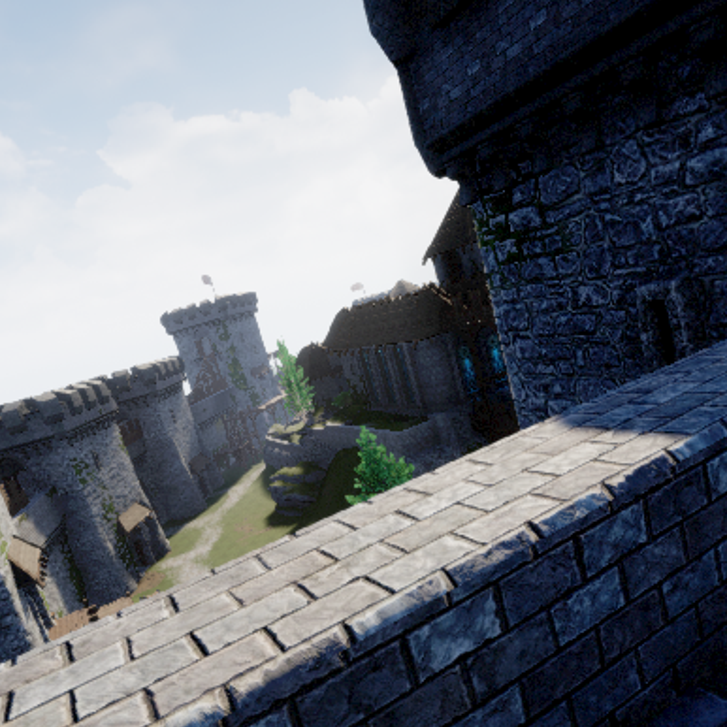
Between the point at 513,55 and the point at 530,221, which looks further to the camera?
the point at 530,221

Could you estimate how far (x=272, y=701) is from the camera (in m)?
1.56

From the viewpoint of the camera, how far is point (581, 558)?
2.12 m

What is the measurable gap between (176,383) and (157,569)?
2603 centimetres

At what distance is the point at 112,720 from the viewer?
1.54 m

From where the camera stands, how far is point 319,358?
68.8m

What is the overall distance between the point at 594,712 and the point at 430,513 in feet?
3.15

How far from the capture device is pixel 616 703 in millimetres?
2190

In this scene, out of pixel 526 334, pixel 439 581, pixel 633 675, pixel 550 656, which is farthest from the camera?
pixel 526 334

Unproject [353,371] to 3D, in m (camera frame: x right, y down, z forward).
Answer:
(-1.00, 1.12, 57.40)

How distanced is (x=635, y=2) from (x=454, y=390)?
3977cm

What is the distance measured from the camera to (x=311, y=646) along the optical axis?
1.66m

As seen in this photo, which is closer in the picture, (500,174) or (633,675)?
(633,675)

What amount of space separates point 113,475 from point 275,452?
21.2 metres

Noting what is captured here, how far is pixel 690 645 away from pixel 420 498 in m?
1.27

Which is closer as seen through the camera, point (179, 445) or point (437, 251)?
point (437, 251)

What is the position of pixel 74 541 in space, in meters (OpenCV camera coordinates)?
(-22.84, 14.22, 46.14)

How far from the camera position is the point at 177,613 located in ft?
6.90

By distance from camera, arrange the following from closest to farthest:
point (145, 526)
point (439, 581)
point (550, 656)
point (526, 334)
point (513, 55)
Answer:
point (439, 581) → point (550, 656) → point (513, 55) → point (526, 334) → point (145, 526)

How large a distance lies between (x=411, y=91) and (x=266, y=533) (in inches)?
1866

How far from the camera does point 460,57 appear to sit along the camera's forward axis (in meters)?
11.0

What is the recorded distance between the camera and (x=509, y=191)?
11.4 meters

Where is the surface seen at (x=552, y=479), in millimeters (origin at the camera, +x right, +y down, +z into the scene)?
(773, 484, 2425)
